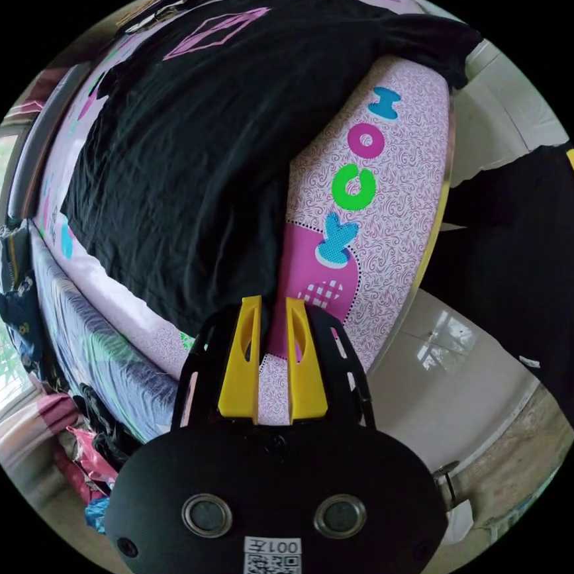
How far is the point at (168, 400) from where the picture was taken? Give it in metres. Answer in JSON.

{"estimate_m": 0.196}

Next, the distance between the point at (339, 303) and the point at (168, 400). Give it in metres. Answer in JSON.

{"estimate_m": 0.259}

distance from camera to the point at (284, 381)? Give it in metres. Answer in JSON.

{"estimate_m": 0.199}

